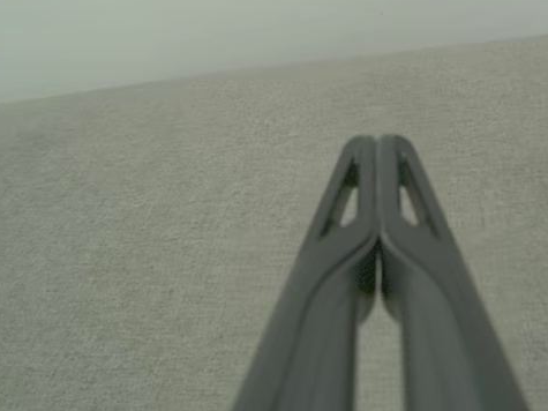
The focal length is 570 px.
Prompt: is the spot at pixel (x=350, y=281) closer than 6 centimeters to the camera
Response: No.

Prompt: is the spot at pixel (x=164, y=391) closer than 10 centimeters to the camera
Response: No.

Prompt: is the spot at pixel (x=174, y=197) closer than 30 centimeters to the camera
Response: No.

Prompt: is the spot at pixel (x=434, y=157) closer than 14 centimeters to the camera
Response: No.

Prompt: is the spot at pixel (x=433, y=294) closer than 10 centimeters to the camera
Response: Yes.

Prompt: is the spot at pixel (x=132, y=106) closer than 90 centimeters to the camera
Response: Yes.

